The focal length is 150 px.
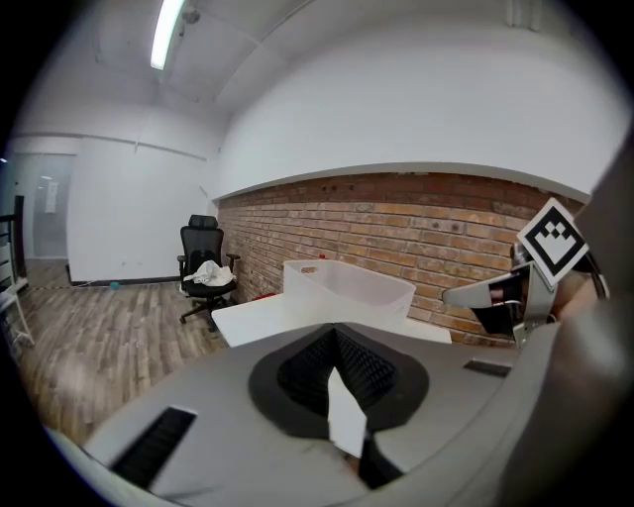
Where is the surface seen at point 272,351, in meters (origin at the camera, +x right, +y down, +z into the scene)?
(-0.028, 0.053, 0.067)

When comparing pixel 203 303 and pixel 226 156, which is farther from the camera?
pixel 226 156

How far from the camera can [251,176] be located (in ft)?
3.918

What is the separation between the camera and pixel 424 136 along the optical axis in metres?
0.442

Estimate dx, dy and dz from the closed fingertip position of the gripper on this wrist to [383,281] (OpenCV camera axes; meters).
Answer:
(0.177, 0.050, 0.349)

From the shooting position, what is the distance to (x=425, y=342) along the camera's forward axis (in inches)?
2.62

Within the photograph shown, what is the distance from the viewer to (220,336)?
112.5 centimetres

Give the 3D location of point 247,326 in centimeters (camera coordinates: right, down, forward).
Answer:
(-27.1, 26.2, 44.2)

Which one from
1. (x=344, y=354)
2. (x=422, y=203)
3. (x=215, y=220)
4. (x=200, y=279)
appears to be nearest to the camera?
(x=344, y=354)

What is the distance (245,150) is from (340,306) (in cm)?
183.6

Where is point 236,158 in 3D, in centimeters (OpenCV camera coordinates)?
(-107.9, -108.9, 146.5)

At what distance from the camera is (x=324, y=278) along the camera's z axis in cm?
60.7

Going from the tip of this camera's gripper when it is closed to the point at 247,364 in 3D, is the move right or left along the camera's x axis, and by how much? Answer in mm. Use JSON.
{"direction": "left", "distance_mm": 44}

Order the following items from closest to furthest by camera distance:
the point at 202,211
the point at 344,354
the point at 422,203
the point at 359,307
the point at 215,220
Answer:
the point at 344,354
the point at 359,307
the point at 422,203
the point at 215,220
the point at 202,211

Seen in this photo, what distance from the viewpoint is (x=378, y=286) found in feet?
1.549

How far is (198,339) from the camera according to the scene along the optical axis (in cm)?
99.6

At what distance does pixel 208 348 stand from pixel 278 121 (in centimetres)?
201.6

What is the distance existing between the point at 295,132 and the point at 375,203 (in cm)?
75.1

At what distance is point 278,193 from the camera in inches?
45.71

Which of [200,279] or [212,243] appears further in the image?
[212,243]

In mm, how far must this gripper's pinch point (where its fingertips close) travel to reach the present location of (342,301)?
163

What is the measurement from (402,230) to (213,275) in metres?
1.702

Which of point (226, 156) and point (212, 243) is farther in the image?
point (226, 156)

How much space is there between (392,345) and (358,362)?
0.074 ft

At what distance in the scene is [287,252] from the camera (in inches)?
42.82

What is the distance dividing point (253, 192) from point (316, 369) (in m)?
1.698

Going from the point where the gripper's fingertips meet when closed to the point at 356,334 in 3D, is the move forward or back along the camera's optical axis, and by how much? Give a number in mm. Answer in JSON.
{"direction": "back", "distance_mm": 24}
